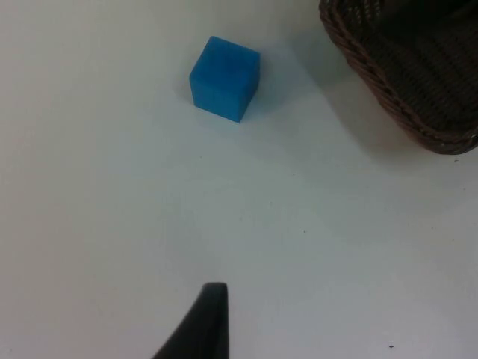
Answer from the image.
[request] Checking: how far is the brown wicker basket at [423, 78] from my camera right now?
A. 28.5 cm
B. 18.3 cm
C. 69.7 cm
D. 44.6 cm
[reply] D. 44.6 cm
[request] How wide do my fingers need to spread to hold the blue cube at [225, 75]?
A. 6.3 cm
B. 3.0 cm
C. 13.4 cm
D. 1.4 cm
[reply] A. 6.3 cm
